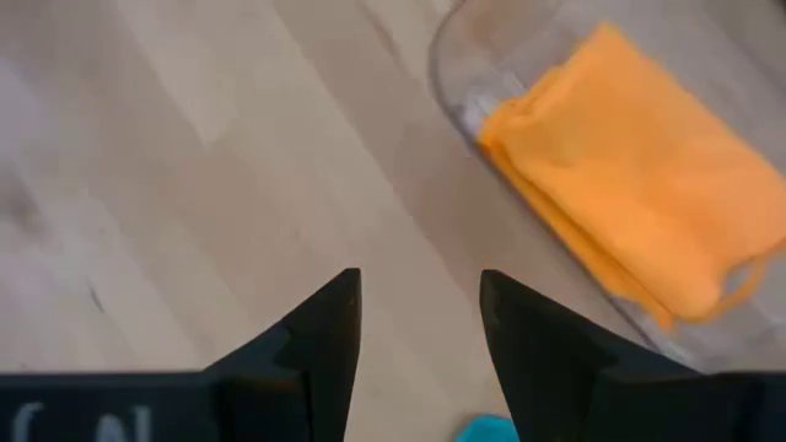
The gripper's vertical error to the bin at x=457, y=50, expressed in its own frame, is 68 mm up.
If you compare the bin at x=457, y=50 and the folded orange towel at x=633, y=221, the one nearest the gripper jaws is the folded orange towel.
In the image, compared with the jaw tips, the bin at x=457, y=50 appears higher.
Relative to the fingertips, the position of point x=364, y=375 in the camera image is lower.
